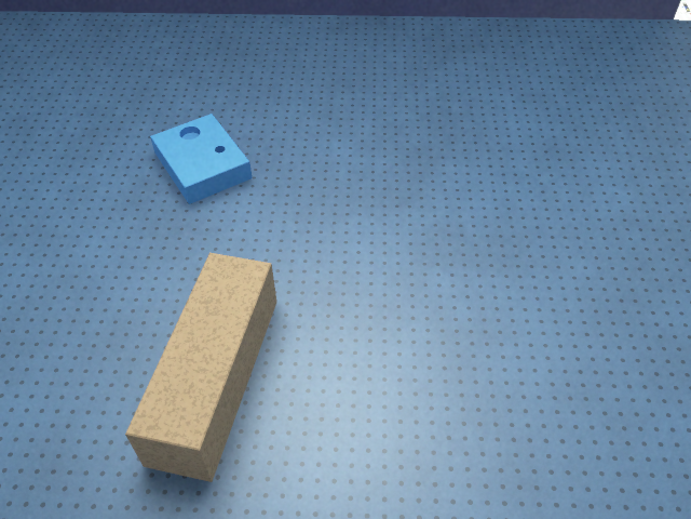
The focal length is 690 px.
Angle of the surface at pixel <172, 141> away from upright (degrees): 90°
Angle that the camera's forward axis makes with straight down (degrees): 40°
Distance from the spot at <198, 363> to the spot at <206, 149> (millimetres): 221 millimetres
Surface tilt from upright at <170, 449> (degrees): 1°
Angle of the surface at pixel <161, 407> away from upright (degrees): 90°
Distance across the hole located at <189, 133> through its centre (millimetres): 17 millimetres
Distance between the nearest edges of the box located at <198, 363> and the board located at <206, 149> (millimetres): 94 millimetres
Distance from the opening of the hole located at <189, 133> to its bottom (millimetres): 7 millimetres
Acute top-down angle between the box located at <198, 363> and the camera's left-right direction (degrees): 77°
